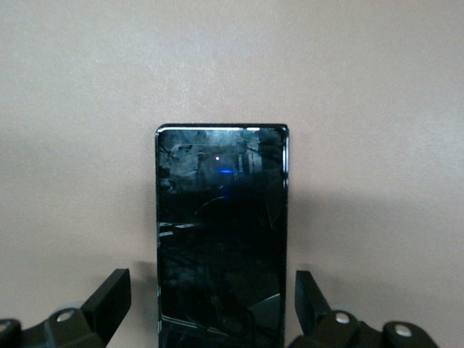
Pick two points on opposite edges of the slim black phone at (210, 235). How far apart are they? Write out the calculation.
True size ≈ 7.2 cm
Edge pixels: (156, 235), (286, 235)
Apparent size = 286 - 156 = 130 px
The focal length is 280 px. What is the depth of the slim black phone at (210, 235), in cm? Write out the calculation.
Depth = focal length · true size / apparent size = 280 · 7.2 / 130 = 15.5 cm
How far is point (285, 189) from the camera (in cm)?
15.3
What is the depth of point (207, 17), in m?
0.156
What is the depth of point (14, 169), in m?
0.163
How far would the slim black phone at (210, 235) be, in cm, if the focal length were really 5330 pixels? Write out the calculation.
Depth = focal length · true size / apparent size = 5330 · 7.2 / 130 = 295.2 cm
